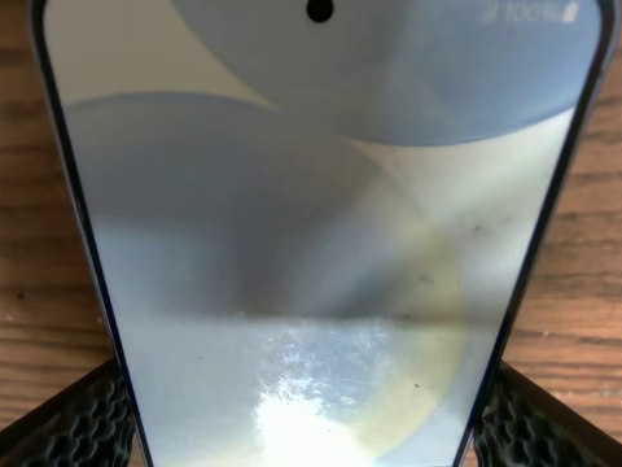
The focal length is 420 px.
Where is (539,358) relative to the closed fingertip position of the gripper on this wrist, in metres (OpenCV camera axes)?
(0.057, -0.006, 0.001)

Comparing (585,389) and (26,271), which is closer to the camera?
(26,271)

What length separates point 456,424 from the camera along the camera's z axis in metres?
0.092

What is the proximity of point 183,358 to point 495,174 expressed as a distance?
6.5 centimetres

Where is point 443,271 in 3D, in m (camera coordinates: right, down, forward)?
(0.022, 0.006, 0.072)

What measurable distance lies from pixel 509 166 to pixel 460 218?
0.034ft

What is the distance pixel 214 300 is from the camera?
7.5 centimetres

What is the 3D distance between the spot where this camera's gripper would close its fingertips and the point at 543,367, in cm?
5.9

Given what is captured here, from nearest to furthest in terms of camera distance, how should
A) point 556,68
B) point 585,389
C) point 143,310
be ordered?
point 556,68 < point 143,310 < point 585,389

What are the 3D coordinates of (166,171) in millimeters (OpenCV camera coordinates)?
(-22, -9, 63)

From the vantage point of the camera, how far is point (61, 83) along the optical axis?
0.185 ft

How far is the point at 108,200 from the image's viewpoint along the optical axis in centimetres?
6.5

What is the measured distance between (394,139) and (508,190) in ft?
0.064

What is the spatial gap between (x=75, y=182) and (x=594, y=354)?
0.111 m

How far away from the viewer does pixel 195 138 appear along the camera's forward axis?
0.061 meters

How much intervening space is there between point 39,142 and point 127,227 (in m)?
0.021

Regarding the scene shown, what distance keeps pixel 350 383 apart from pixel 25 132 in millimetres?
75

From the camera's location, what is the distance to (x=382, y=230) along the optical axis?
6.8cm

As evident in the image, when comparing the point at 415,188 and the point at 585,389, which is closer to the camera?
the point at 415,188

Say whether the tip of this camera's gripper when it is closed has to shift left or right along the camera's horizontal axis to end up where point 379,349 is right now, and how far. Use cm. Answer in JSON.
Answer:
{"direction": "right", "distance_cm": 1.9}

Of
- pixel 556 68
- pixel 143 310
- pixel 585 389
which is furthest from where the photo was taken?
pixel 585 389

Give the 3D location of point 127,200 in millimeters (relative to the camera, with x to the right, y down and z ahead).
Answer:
(-29, -5, 65)

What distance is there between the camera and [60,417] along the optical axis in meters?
0.062

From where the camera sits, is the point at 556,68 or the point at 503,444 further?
the point at 503,444

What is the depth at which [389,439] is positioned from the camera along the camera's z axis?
0.310 ft

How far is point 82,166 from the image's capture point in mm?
62
